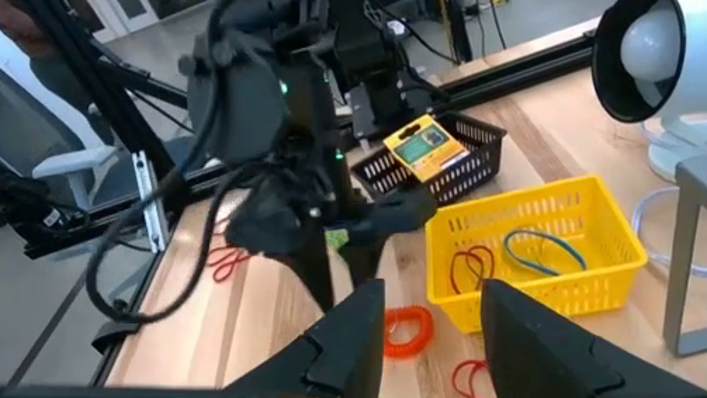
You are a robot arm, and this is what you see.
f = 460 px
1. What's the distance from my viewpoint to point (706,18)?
about 12.3in
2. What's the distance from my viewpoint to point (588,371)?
about 2.3in
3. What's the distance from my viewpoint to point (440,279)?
about 14.4in
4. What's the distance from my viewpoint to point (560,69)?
about 26.1in
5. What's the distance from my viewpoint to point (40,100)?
about 75.1in
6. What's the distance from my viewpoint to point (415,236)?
about 19.1in
